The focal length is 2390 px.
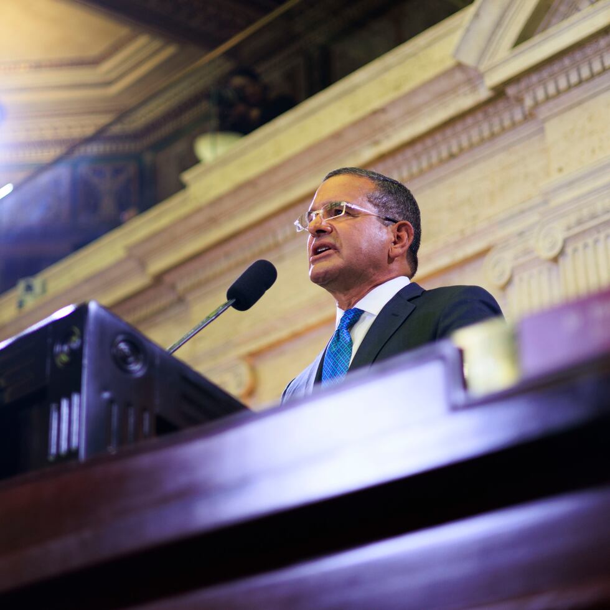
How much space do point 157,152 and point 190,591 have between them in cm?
1430

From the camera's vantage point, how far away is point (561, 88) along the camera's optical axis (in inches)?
387

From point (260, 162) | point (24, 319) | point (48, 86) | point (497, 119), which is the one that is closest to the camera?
point (497, 119)

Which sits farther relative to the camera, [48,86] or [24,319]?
[48,86]

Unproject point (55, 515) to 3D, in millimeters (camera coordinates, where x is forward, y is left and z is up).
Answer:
(2143, 223, -188)

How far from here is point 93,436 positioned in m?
2.67

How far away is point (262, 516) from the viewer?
1892 millimetres

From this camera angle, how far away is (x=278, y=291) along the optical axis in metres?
11.8

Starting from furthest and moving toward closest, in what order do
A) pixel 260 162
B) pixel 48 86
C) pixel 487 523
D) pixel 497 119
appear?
pixel 48 86, pixel 260 162, pixel 497 119, pixel 487 523

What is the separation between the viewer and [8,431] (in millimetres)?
2965

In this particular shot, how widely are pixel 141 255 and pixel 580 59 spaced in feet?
14.3

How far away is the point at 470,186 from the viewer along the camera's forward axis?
10461 mm

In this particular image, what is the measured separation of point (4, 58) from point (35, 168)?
39.6 inches

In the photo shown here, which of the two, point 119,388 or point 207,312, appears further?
point 207,312

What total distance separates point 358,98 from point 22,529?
9403 mm

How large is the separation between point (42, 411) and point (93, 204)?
13185 mm

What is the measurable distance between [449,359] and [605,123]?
7625 millimetres

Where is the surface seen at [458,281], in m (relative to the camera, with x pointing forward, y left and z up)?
(10.34, -0.66, 0.10)

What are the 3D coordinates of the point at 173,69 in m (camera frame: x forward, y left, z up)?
(17.39, 0.95, 1.71)

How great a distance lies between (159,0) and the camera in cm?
1608

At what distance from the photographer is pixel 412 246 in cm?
630

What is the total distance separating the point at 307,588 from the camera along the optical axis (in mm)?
1863

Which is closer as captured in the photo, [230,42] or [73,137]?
[230,42]
